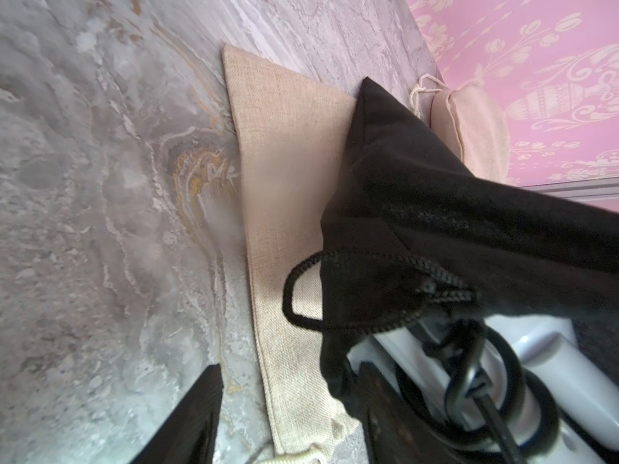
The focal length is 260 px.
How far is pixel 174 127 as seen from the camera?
0.120 meters

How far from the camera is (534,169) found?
662 mm

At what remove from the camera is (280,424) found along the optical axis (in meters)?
0.160

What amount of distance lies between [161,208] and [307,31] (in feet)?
0.539

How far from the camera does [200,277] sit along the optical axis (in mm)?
127

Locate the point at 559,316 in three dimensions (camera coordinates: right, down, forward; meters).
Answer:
(0.081, 0.026, 0.092)

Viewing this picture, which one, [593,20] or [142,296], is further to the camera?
[593,20]

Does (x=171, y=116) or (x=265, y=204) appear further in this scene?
(x=265, y=204)

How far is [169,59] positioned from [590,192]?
908 mm

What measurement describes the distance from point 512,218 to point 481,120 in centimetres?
29.0

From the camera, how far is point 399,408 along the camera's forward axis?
7.4cm

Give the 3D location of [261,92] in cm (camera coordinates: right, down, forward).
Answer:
(-3.0, -8.1, 15.9)

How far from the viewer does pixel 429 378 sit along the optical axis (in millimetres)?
108

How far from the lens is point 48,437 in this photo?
0.281 ft

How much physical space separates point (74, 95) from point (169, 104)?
0.035 metres

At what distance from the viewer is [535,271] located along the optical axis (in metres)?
0.099

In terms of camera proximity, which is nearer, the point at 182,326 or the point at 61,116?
the point at 61,116

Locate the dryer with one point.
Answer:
(573,401)
